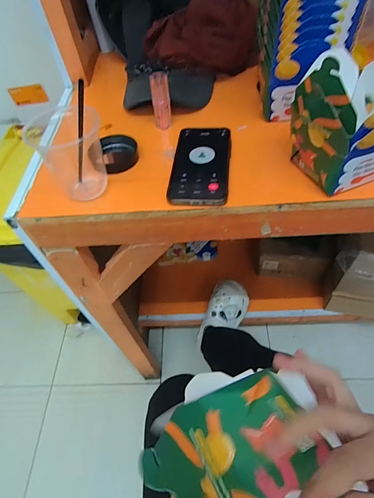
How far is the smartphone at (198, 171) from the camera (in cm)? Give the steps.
Opposite edges: (198, 128), (198, 205)
True span across the line of sight ≈ 11.1 cm
Apparent span = 205 − 128 = 77 px
Focal length ≈ 310 px
Depth = focal length × true span / apparent span = 310 × 11.1 / 77 = 44.7 cm
